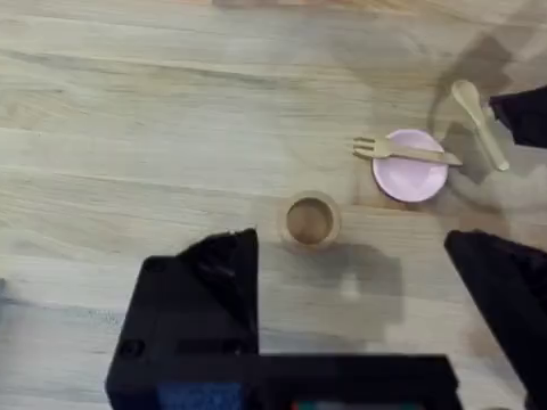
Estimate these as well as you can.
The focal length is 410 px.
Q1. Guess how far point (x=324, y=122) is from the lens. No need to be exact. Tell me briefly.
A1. The camera is 46 centimeters from point (x=324, y=122).

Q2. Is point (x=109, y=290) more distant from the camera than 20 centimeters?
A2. yep

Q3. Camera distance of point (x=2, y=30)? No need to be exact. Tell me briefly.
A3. About 47 centimeters.

